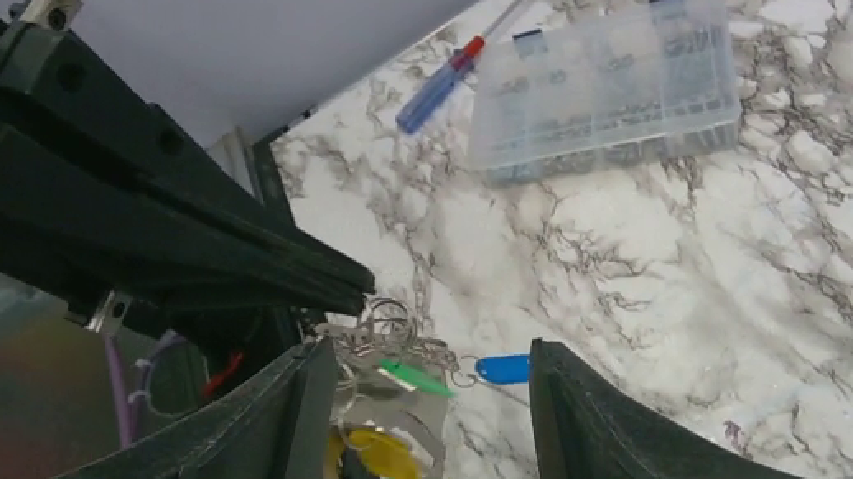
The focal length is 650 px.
Prompt: Is the green tag at x=409, y=377 on the gripper's line, within 3.3 centimeters?
Response: No

Prompt: How much more forward travel do the fingers need to be level with the green tag at x=409, y=377? Answer in centimeters. Roughly is fine.
Response: The green tag at x=409, y=377: 4 centimeters.

